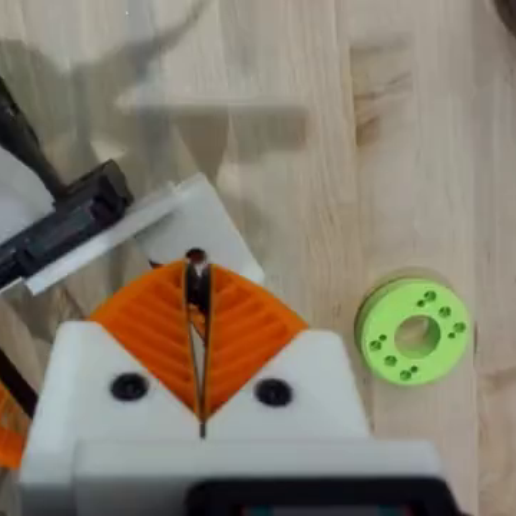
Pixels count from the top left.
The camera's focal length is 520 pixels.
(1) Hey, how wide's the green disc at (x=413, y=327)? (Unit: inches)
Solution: 3.4 inches
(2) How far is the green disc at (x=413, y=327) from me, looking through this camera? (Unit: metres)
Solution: 0.434 metres
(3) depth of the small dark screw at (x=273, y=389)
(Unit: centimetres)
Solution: 11.9 centimetres
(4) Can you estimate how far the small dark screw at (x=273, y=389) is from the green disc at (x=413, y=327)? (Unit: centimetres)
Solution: 35.7 centimetres
